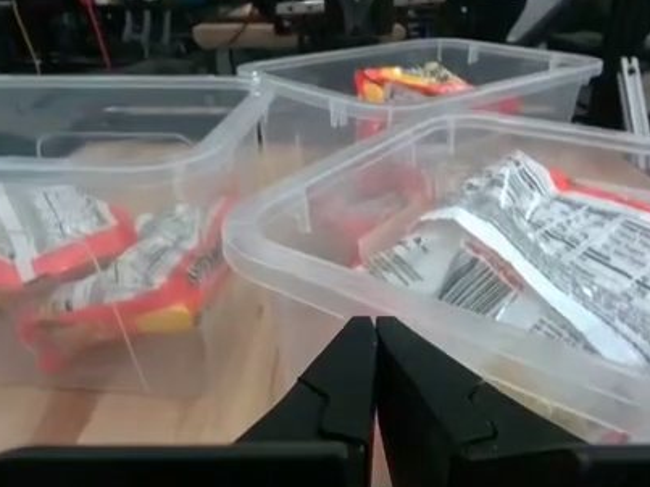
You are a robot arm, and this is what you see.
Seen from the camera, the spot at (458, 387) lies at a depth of 7 cm.
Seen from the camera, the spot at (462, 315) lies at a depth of 13 cm.
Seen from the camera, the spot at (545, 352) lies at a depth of 12 cm.
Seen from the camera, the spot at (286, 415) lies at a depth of 6 cm.
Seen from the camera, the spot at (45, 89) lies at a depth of 39 cm.
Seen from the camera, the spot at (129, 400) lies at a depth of 31 cm.
